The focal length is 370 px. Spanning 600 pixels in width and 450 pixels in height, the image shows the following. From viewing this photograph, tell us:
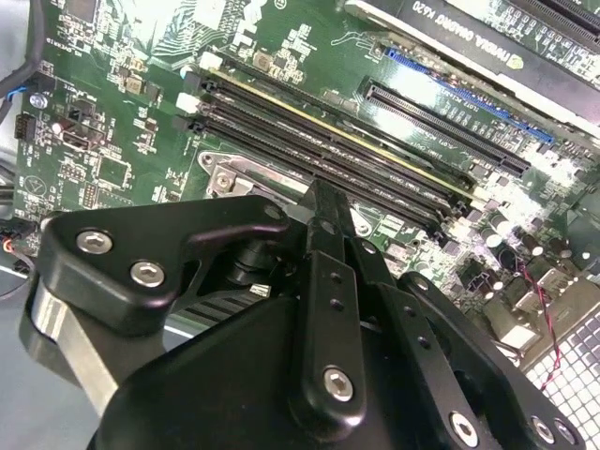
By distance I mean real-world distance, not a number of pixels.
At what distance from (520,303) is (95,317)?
0.226 metres

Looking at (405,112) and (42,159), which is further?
(42,159)

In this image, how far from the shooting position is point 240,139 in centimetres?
18.7

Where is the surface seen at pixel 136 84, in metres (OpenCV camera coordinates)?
(-0.079, -0.067, 0.180)

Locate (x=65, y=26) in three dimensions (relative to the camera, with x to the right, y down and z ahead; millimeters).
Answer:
(-109, -91, 171)

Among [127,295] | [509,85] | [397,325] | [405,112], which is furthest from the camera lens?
[405,112]

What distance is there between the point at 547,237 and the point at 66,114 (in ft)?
0.885

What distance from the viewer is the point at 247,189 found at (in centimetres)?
19.7

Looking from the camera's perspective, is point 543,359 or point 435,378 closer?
point 435,378

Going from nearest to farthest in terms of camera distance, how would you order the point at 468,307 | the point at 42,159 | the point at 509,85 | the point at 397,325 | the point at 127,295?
the point at 127,295 < the point at 397,325 < the point at 509,85 < the point at 42,159 < the point at 468,307

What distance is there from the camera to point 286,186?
0.660 ft

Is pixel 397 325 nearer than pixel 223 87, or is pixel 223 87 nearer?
pixel 397 325

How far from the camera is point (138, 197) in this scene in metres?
0.212

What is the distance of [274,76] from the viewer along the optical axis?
0.580 feet

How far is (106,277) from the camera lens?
0.065 meters

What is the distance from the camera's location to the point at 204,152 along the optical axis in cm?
19.5

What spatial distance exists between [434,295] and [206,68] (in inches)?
5.02

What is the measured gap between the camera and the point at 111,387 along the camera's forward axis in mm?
61

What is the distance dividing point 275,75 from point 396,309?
13.0 centimetres

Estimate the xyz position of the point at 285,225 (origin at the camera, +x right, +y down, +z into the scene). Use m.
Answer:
(-0.004, 0.001, 0.110)

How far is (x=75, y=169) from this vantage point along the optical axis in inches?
8.07

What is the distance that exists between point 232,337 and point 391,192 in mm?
147

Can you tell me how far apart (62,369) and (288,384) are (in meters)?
0.048
